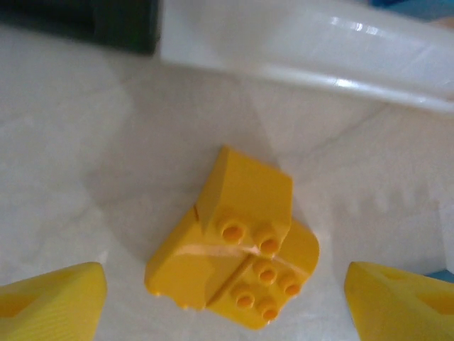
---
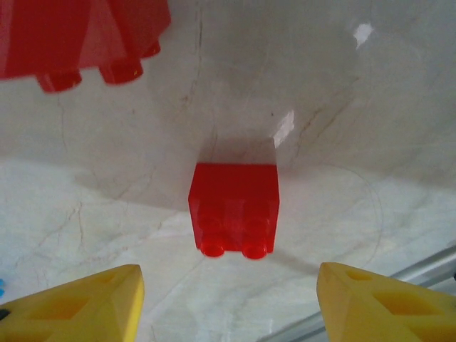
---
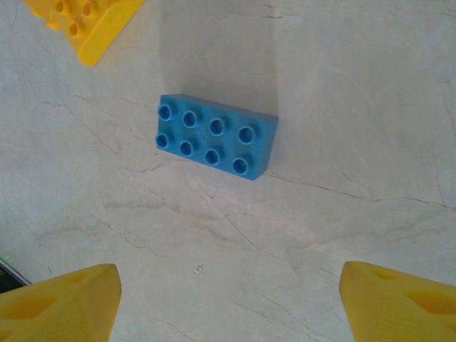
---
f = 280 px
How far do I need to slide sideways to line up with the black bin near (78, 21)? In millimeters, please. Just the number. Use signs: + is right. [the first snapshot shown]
-37

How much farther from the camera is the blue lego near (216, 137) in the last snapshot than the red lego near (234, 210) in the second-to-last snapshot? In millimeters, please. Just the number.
48

